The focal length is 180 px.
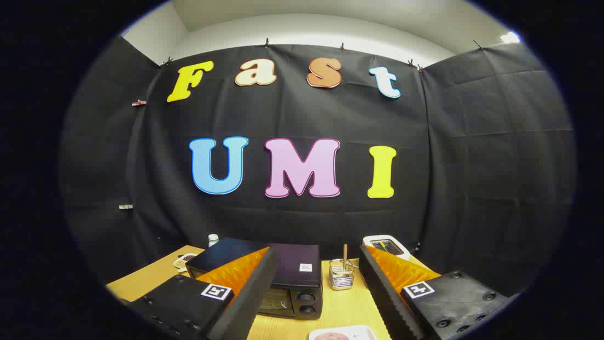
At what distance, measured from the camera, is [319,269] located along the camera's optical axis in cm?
36.1

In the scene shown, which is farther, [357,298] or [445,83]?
[445,83]

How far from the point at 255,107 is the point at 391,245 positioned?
939mm

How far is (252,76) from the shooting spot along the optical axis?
873mm

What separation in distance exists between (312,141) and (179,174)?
740 millimetres

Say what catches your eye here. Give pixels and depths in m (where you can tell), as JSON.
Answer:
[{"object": "small white-capped bottle", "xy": [213, 239], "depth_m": 0.518}, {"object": "wooden table", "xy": [294, 330]}, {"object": "black toaster oven", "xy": [294, 284], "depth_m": 0.290}, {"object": "small wire basket", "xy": [342, 276]}, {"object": "small dish", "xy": [184, 260]}, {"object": "white appliance", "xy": [387, 246], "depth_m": 0.507}]

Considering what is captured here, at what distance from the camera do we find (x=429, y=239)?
83.8 centimetres

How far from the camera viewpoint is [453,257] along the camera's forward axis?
628 mm

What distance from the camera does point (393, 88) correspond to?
922 millimetres

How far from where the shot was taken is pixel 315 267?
36.2 centimetres

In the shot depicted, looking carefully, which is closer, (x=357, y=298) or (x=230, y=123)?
(x=357, y=298)

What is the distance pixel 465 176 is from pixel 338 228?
778 millimetres

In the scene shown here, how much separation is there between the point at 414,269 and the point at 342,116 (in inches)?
36.20

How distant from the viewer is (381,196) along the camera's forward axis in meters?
0.877

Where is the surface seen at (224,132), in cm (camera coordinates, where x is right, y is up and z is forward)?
(-40.3, 22.1, 84.2)

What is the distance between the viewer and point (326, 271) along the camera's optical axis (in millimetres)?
593

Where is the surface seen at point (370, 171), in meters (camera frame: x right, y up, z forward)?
(0.352, -0.005, 0.883)

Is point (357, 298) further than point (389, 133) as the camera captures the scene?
No
